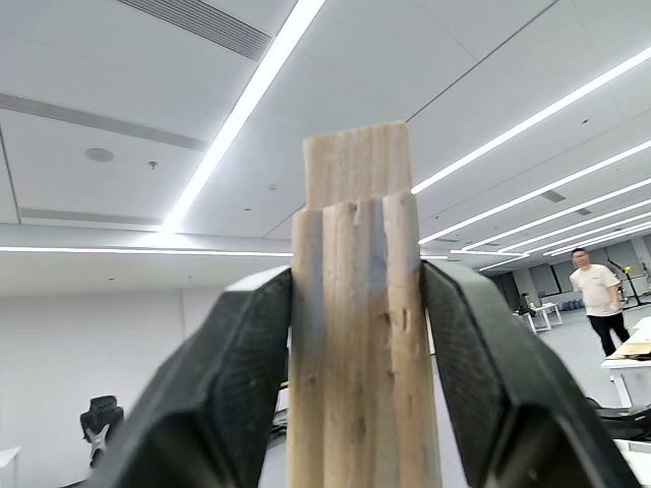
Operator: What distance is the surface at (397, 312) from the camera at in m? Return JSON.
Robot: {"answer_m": 0.088}
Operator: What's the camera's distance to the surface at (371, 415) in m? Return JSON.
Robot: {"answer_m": 0.083}
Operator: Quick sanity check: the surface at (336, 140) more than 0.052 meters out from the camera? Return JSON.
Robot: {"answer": true}
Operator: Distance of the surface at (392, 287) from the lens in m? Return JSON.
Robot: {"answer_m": 0.090}
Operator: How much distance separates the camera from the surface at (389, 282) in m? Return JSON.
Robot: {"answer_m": 0.091}
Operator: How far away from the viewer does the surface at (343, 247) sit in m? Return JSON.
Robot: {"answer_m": 0.095}
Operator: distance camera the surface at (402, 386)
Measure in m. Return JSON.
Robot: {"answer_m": 0.083}
